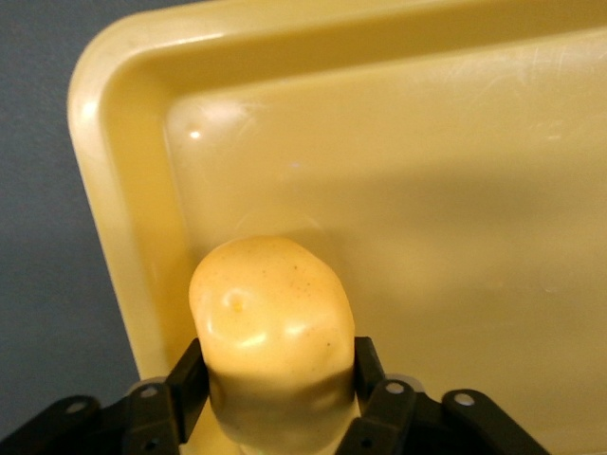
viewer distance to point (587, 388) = 0.191 m
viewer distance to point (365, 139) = 0.164 m
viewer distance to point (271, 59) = 0.145 m
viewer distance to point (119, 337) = 0.191 m
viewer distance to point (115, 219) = 0.143 m
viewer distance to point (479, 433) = 0.092 m
